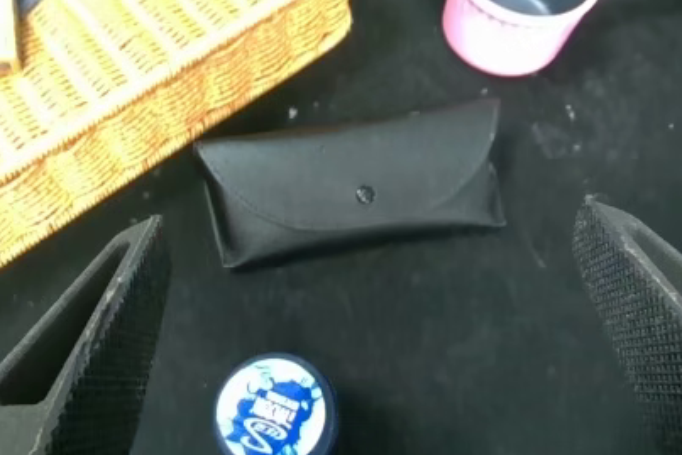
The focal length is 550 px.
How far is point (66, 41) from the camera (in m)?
0.352
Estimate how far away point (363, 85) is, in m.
0.354
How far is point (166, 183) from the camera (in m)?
0.326
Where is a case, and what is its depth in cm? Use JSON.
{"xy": [356, 205], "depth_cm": 29.3}
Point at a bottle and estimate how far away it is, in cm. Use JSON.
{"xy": [275, 422], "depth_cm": 20.5}
